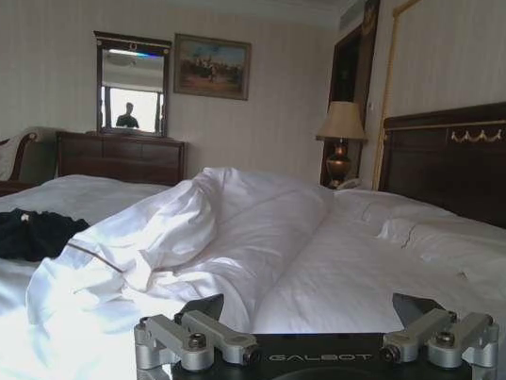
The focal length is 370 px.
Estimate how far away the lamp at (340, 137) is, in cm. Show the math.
Physical size ≈ 58.0 cm
Edges: (327, 169), (355, 102)
Apparent size = √((355 − 327)² + (169 − 102)²) = 73 px
Distance = focal length × physical size / apparent size = 370 × 58.0 / 73 = 294.0 cm
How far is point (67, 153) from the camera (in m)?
3.48
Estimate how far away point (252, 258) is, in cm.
85.2
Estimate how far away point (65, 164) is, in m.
3.50
